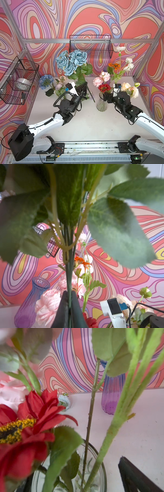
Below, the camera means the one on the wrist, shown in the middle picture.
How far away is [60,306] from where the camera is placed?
0.232 feet

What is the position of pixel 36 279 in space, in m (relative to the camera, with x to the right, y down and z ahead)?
(-0.243, 0.166, 0.459)

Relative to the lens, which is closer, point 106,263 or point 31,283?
point 31,283

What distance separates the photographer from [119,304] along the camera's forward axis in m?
0.250

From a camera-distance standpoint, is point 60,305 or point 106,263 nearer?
point 60,305

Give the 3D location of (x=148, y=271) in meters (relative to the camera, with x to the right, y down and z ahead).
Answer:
(0.384, 0.139, 0.607)

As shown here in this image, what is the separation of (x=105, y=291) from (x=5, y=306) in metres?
0.643

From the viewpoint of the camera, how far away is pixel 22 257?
0.509 metres

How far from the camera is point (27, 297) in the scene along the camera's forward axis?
43.8 cm

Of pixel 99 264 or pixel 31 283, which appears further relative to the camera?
pixel 99 264

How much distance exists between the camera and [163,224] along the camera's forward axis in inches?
25.19

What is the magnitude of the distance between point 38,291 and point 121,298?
0.363 meters

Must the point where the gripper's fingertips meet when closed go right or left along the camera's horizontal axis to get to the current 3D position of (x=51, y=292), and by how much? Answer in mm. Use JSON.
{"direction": "left", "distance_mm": 60}

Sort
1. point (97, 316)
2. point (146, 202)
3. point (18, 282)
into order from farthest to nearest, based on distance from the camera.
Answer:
point (97, 316) → point (18, 282) → point (146, 202)

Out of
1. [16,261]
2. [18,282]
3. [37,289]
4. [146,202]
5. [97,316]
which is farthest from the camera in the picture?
[97,316]

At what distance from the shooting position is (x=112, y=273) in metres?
0.706

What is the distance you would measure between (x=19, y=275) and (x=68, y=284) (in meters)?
0.597

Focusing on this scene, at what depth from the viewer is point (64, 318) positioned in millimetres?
61

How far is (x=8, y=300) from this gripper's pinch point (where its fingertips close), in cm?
64.6

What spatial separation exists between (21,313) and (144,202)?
1.953ft

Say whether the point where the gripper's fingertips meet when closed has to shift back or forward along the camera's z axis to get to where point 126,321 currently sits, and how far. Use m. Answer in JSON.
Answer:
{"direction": "forward", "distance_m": 0.151}

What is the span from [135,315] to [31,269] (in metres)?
0.569

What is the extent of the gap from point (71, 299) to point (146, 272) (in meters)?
0.665

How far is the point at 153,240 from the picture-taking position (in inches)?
25.26

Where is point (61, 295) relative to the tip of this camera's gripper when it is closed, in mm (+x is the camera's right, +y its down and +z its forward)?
(-36, 62, 125)

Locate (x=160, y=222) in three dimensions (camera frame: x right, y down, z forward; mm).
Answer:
(483, -138, 653)

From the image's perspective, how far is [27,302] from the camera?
432 mm
